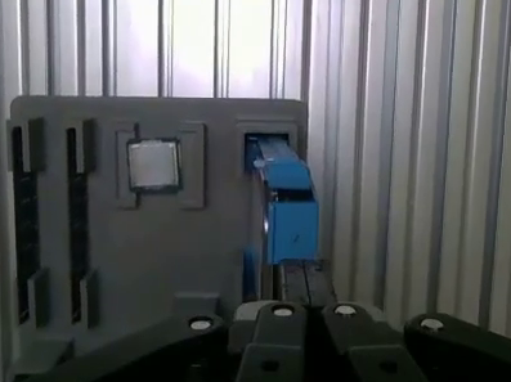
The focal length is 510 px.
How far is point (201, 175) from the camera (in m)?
0.349
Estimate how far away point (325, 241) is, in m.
0.368
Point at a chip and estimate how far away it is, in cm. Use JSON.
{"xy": [156, 165], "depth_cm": 34.5}
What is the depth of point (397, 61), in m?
0.357
